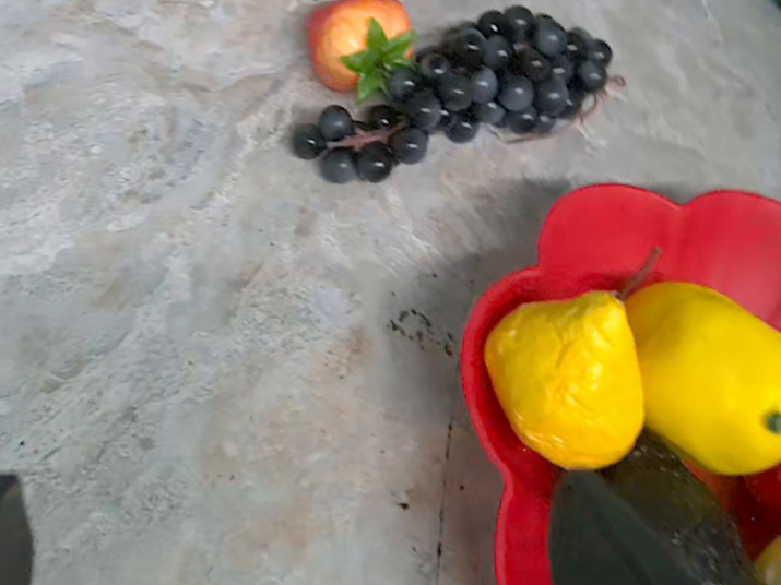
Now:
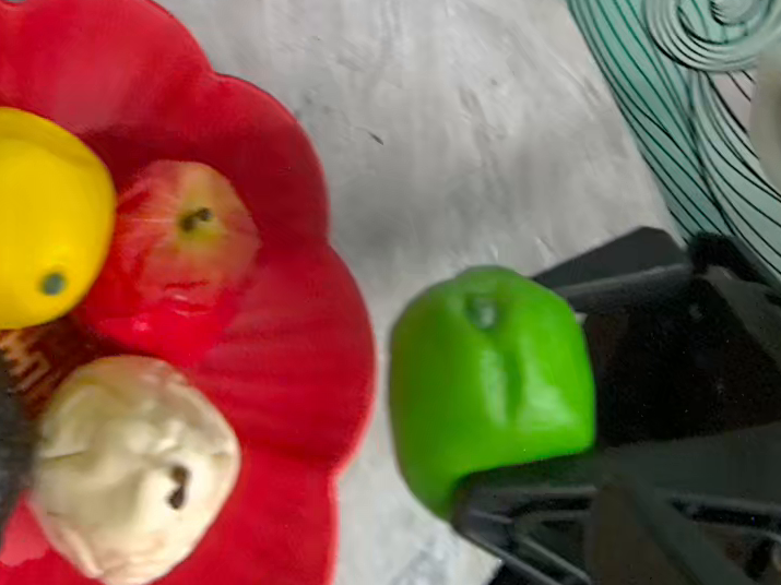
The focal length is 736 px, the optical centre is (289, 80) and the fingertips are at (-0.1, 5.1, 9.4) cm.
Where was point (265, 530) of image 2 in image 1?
out of view
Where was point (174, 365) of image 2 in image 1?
out of view
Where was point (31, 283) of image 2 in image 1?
[755, 417]
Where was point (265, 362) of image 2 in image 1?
out of view
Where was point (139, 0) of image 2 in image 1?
out of view
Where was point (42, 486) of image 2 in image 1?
out of view
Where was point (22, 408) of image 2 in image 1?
[743, 547]
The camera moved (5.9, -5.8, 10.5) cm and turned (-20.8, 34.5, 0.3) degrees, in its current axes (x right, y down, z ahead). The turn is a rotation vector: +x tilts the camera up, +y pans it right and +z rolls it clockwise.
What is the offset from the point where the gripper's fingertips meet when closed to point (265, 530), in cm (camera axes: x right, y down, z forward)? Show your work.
In image 1: out of view, so can't triangulate
Depth by eye ≈ 27.7 cm
Right of the camera ≈ -0.9 cm
Down from the camera ≈ 15.8 cm
Offset = (right, down, depth) - fingertips = (-0.9, 15.8, 27.7) - (-0.1, 5.1, 9.4) = (-0.8, 10.7, 18.3) cm
Between the fingers? no
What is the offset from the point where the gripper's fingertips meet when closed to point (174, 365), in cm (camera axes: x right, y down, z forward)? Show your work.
In image 1: out of view, so can't triangulate
Depth by eye ≈ 27.7 cm
Right of the camera ≈ -4.3 cm
Down from the camera ≈ 10.0 cm
Offset = (right, down, depth) - fingertips = (-4.3, 10.0, 27.7) - (-0.1, 5.1, 9.4) = (-4.2, 4.9, 18.3) cm
Between the fingers? no
